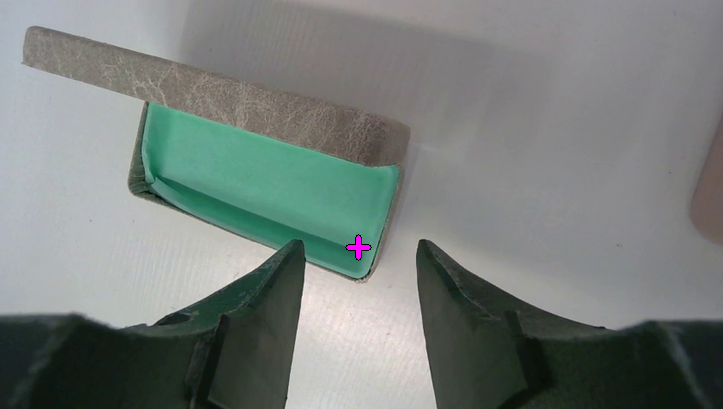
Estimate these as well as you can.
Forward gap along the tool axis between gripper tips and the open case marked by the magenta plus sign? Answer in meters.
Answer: 0.030 m or so.
